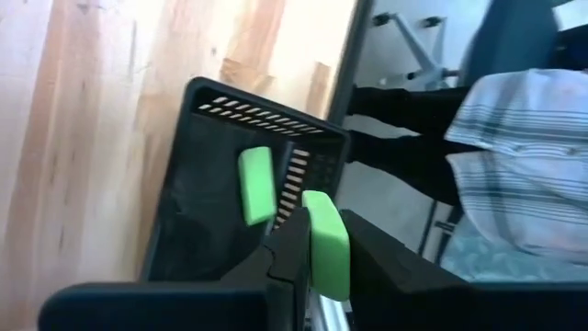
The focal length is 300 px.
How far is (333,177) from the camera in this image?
0.671 ft

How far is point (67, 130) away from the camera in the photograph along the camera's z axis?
0.159 metres

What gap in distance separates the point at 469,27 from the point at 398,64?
2.107 ft

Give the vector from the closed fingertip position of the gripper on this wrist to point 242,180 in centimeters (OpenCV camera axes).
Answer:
(-4.9, -1.0, 10.4)

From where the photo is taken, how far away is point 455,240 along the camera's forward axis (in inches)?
73.08

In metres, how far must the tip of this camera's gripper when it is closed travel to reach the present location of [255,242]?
0.137

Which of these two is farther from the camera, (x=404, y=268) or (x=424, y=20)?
(x=424, y=20)

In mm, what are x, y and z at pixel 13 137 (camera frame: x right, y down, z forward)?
(-142, -15, 148)

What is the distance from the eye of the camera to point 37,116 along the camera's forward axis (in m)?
0.151

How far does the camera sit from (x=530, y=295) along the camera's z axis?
0.035 metres

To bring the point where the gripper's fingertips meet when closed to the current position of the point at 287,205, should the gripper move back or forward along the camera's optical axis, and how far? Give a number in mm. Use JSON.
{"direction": "forward", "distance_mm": 120}

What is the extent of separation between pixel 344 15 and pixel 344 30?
0.012 metres

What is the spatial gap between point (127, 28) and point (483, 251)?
203.6cm

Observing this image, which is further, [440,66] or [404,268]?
[440,66]

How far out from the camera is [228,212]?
217 millimetres

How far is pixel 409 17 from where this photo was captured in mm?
1418

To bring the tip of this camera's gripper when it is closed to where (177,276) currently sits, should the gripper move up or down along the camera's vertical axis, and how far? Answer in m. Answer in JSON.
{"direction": "down", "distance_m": 0.055}

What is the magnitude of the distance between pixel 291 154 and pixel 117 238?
0.130m

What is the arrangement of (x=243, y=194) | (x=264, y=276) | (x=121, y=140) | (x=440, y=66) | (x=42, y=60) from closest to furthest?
(x=264, y=276)
(x=42, y=60)
(x=121, y=140)
(x=243, y=194)
(x=440, y=66)

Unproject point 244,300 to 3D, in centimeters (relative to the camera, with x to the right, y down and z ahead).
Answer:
(-0.6, 1.6, 3.5)

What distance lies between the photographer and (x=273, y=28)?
0.213 m

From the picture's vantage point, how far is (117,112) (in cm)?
17.0

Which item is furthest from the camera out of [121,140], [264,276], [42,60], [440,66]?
[440,66]

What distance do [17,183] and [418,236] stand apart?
6.532ft

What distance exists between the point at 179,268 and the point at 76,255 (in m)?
0.060

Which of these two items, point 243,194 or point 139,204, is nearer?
point 139,204

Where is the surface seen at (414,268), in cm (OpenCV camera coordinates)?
(2.6, 2.2, 6.4)
